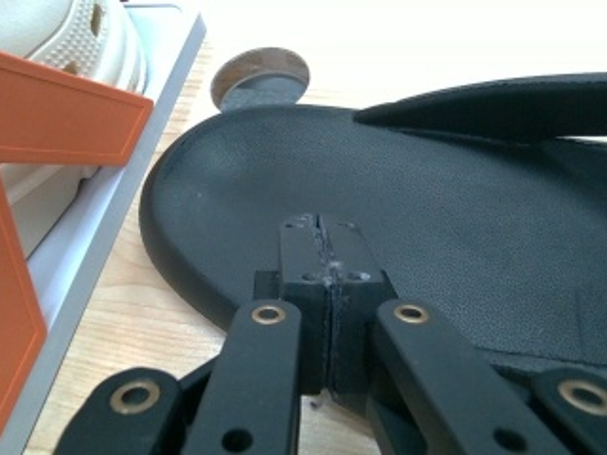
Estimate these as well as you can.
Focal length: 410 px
- Distance of pixel (93, 315) from camera < 10 inches? Format: JSON
- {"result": true}
- Who's closer to the camera, pixel (606, 393) or the sandal @ (488, 236)? Format: JSON
- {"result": "pixel (606, 393)"}
- How far away does pixel (46, 23) sit from the point where this was shot, in inches? Format: JSON
- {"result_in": 5.8}
